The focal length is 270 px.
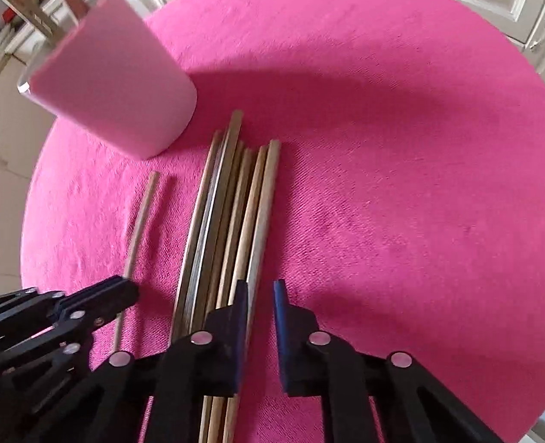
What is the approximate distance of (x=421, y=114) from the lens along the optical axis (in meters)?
0.138

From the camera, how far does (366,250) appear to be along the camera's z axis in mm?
132

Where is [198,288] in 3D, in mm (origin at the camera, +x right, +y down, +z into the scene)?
(-41, 38, 142)

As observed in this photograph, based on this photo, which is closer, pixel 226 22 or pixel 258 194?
pixel 258 194

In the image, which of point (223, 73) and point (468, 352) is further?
point (223, 73)

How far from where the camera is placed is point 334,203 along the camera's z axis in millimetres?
141

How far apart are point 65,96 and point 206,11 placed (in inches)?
7.73

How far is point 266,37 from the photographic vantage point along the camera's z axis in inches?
6.99

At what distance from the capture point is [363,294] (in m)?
0.128

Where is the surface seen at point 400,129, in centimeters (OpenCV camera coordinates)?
(7.8, -5.5, 14.0)

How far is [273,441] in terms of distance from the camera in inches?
4.69

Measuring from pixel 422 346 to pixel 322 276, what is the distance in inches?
2.75

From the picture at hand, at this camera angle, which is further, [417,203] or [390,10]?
[390,10]

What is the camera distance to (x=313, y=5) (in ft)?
0.577

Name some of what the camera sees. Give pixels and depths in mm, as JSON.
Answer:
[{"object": "pink cloth", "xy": [409, 214], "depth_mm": 130}, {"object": "held chopstick", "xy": [141, 227], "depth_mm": 165}]

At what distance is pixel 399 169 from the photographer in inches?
5.35

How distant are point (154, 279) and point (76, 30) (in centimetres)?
15.4

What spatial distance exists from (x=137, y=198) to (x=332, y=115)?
0.474 ft
